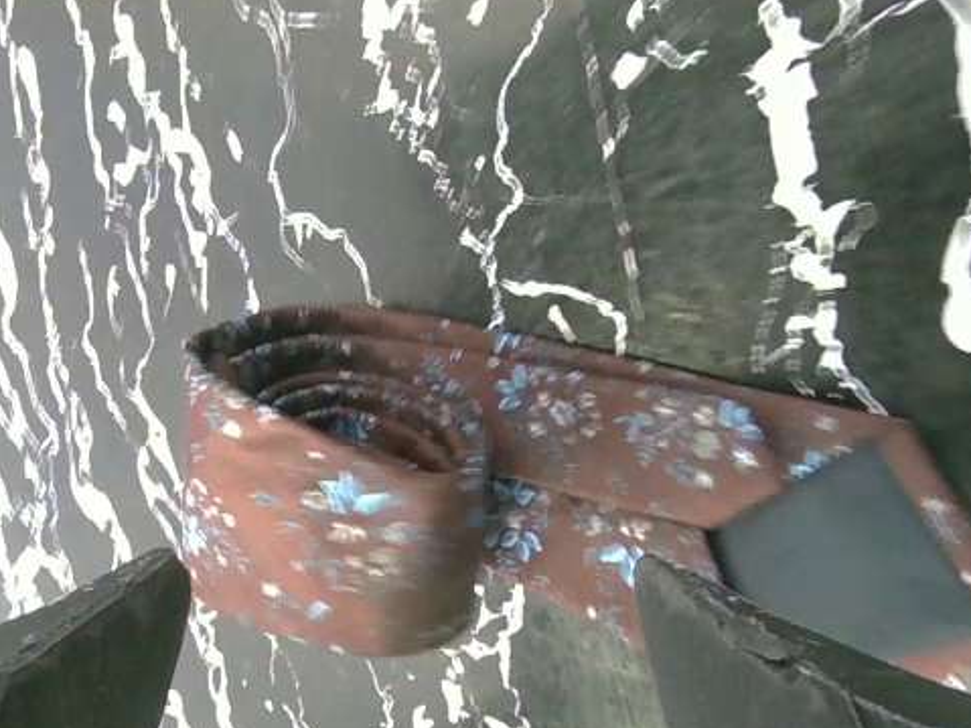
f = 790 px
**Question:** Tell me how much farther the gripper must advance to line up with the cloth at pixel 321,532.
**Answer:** It's 0.031 meters.

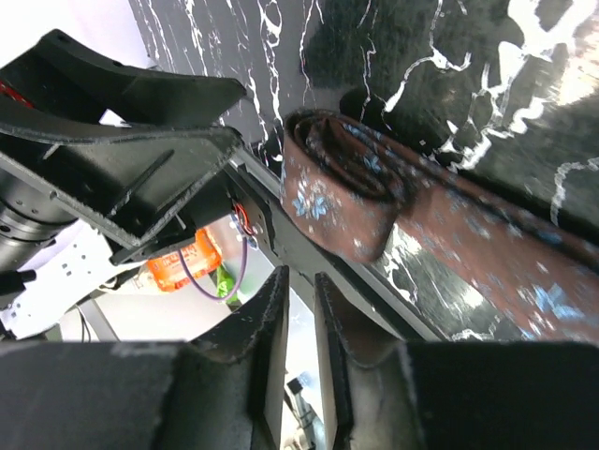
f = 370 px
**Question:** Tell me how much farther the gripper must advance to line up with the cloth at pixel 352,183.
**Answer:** It's 0.039 meters.

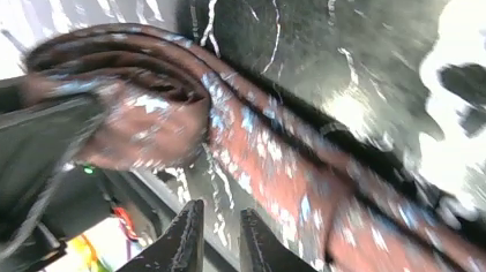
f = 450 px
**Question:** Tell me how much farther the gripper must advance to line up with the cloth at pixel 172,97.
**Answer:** It's 0.065 meters.

